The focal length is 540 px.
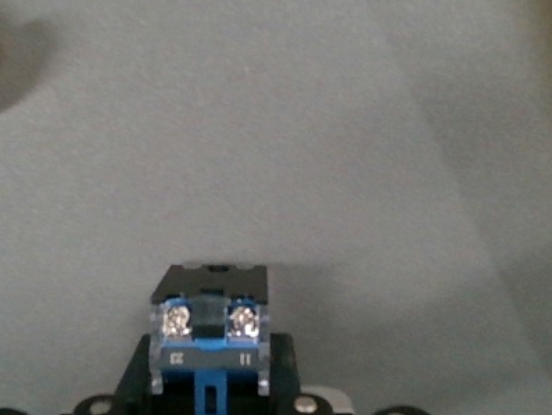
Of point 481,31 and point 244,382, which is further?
point 481,31

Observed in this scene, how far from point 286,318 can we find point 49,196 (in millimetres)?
82

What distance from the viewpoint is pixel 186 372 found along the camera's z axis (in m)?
0.131

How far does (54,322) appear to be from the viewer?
0.166m

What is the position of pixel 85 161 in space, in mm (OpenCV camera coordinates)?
(-58, -14, 159)

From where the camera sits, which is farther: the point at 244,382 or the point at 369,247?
the point at 369,247

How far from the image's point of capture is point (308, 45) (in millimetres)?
156

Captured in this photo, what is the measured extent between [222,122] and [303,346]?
73 mm

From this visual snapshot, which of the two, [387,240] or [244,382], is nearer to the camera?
[244,382]

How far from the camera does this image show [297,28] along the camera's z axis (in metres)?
0.155

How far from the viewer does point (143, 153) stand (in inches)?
6.26

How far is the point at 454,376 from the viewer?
0.568ft

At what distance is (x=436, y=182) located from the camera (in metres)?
0.163

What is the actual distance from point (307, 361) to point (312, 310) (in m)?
0.017

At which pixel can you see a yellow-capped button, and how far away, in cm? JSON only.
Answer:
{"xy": [210, 356], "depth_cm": 13.0}

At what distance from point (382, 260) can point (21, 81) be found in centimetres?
12.2

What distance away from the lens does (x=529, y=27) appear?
0.157 meters

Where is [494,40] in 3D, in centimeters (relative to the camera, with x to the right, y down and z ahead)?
(6.3, -4.8, 15.7)
